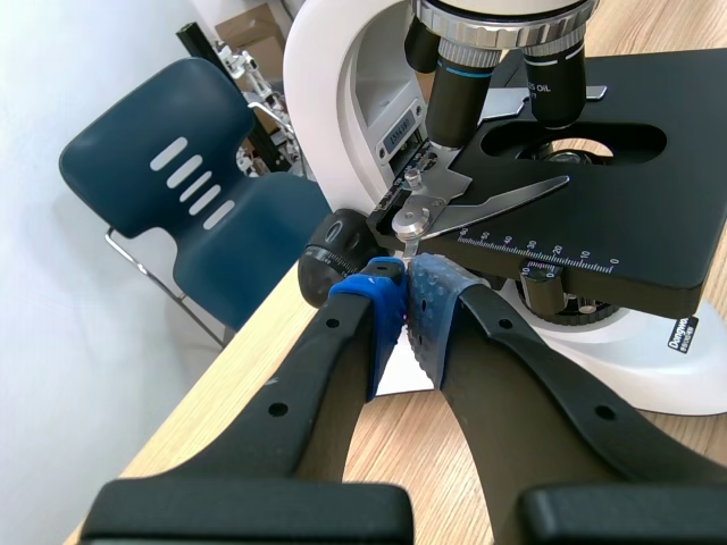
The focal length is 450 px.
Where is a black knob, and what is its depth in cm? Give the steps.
Location: (541, 278)
Opposite edges: (523, 290), (561, 284)
Apparent size = √((561 − 523)² + (290 − 284)²) = 38 px
Physical size ≈ 1.4 cm
Distance from the camera = focal length × physical size ÷ apparent size = 450 × 1.4 ÷ 38 = 16.6 cm
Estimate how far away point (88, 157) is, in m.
0.956
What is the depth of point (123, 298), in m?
1.105
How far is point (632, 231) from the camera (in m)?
0.158
